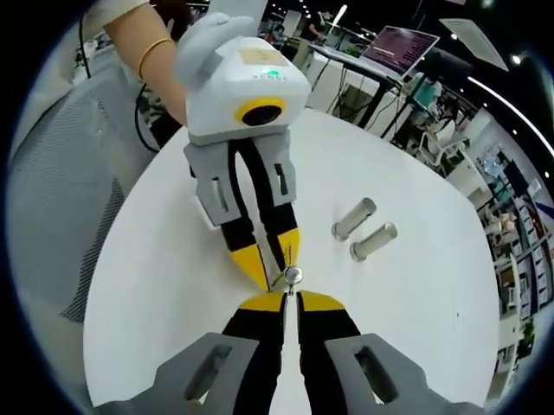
the point at (x=134, y=276) vs the point at (x=252, y=213) nearer - the point at (x=134, y=276)
the point at (x=219, y=250) vs the point at (x=200, y=175) nearer - the point at (x=200, y=175)
Euclidean the point at (x=252, y=213)–the point at (x=160, y=342) - 174 mm
depth reading for the point at (x=295, y=242) - 151 mm
viewer distance to the point at (x=160, y=342) - 104 mm
